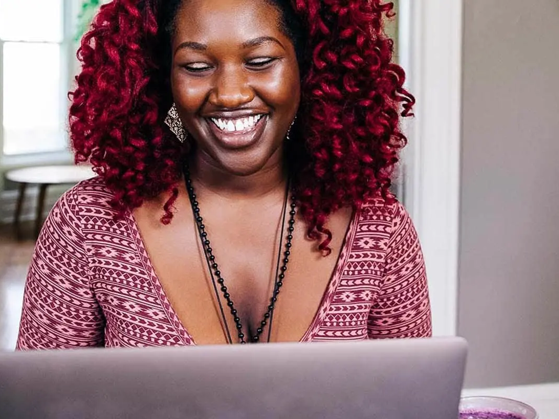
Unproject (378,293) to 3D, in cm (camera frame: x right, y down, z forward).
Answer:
(11, 10, 129)

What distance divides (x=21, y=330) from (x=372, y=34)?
1.72 ft

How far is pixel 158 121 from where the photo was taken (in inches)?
48.7

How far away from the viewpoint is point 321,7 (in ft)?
3.89

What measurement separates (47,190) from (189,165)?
6956mm

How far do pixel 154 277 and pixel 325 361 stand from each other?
1.56ft

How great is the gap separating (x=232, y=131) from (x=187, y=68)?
3.1 inches

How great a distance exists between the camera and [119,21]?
1.18m

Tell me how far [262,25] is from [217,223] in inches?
9.7

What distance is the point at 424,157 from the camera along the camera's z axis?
270 cm

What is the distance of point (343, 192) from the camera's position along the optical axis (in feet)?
4.12

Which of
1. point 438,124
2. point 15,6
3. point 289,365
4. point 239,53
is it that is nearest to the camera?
point 289,365

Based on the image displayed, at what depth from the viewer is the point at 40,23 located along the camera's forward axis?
25.8 feet

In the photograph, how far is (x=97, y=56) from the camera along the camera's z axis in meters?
1.20

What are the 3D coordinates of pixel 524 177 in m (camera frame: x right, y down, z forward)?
(0.61, -0.08, 2.79)

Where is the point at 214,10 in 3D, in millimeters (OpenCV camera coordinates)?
(-66, -199, 1115)

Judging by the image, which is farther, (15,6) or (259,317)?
(15,6)

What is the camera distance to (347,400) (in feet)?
2.61

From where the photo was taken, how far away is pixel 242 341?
1224 millimetres

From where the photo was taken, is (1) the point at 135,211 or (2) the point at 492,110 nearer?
(1) the point at 135,211

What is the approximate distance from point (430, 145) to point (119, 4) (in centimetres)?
160

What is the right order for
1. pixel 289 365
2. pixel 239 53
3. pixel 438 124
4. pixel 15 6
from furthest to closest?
pixel 15 6
pixel 438 124
pixel 239 53
pixel 289 365

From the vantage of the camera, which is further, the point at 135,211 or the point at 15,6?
the point at 15,6
